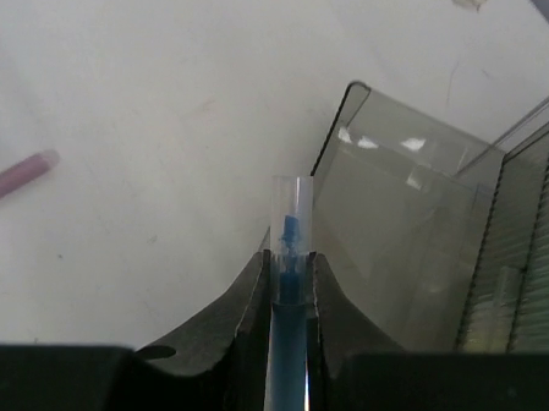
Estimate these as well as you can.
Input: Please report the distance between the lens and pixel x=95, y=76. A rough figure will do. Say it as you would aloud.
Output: thirty-one centimetres
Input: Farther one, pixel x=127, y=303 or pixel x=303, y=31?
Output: pixel x=303, y=31
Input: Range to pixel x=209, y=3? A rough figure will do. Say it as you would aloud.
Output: thirty-four centimetres
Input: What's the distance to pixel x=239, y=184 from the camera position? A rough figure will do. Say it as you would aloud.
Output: thirty centimetres
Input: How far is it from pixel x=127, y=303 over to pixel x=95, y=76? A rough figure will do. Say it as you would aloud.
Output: fifteen centimetres
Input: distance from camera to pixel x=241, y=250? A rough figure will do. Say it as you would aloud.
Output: twenty-nine centimetres
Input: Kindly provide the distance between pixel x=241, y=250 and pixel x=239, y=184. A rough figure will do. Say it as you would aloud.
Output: four centimetres
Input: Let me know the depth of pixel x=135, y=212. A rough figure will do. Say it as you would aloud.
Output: twenty-nine centimetres
